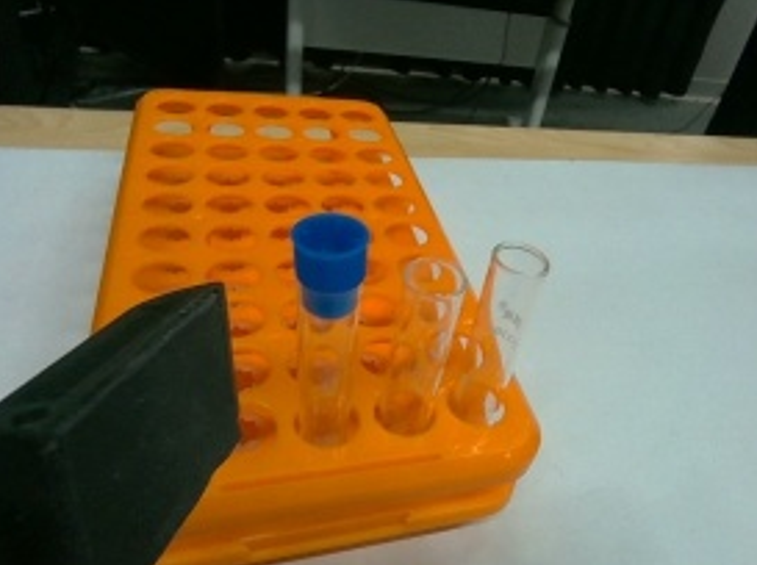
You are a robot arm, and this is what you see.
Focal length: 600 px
**Question:** If x were measured leftward from the right edge, which of the orange tube rack at column 242, row 162 and the image centre would have the higher x, the object or the centre?
1. the centre
2. the object
**Answer:** 2

**Question:** Would the orange tube rack at column 242, row 162 get closer to the centre if the camera's view shifted left?
1. no
2. yes
**Answer:** 2

